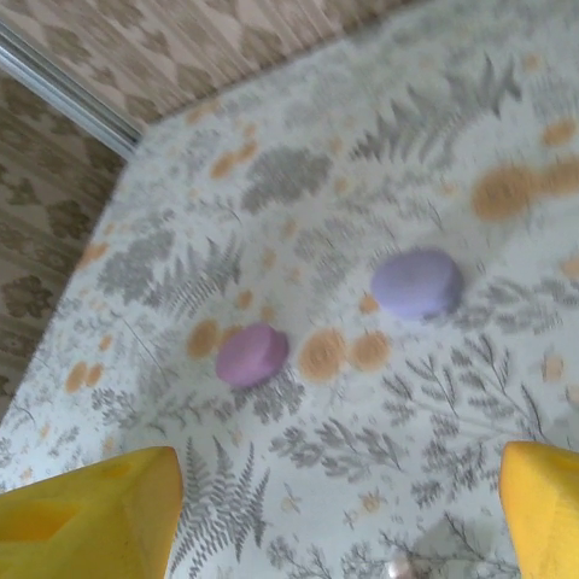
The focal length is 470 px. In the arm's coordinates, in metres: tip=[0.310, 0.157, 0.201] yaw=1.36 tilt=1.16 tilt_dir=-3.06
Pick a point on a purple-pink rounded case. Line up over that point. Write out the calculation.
Purple-pink rounded case: pixel (251, 355)
Going straight down, the gripper lands at: (560, 556)
Error right in the image ≈ -0.177 m
Error up in the image ≈ 0.147 m
Image right, in the arm's axes = (cos(yaw), sin(yaw)) = (cos(1.36), sin(1.36)) = (0.209, 0.978)
Image up, in the arm's axes = (-sin(yaw), cos(yaw)) = (-0.978, 0.209)
Move = error right · image right + error up · image up = -0.177 · (0.209, 0.978) + 0.147 · (-0.978, 0.209) = (-0.181, -0.142) m
New position = tip + move = (0.310, 0.157) + (-0.181, -0.142) = (0.129, 0.015) m
Distance to move = √((-0.181)² + (-0.142)²) = 0.230 m
Lined up before the move (within 0.02 m)? 0.230 ≥ 0.02, so no
